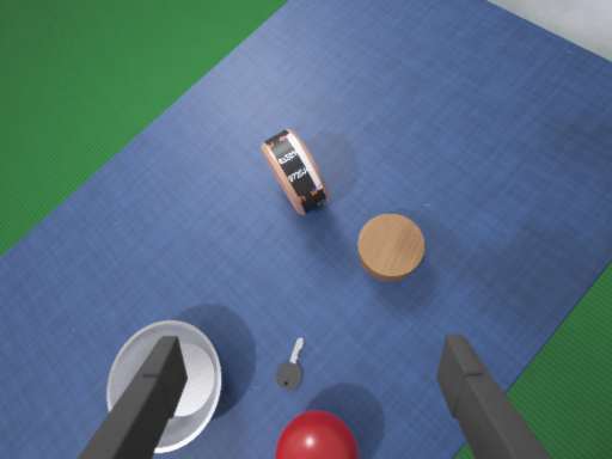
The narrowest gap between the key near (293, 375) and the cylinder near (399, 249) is 0.09 metres.
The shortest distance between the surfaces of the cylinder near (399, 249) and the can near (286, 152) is 0.05 metres.
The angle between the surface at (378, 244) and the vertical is 90°.
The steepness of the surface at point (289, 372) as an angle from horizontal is 0°.
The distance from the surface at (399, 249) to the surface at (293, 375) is 0.16 metres.
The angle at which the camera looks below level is 70°.
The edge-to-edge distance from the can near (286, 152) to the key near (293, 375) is 0.12 metres.
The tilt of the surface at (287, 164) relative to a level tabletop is 14°.
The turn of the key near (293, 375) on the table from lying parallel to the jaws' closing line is 70°.
